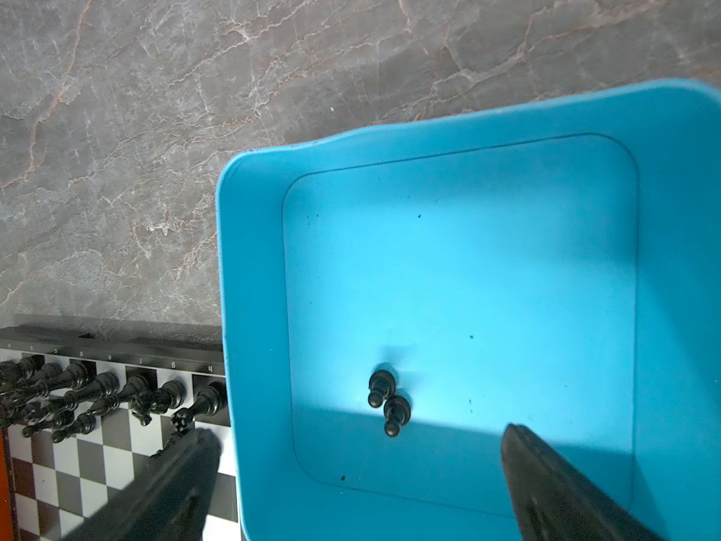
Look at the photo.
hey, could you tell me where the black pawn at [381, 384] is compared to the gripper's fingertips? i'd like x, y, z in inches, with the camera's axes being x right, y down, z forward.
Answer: (0.5, 0.4, 3.0)
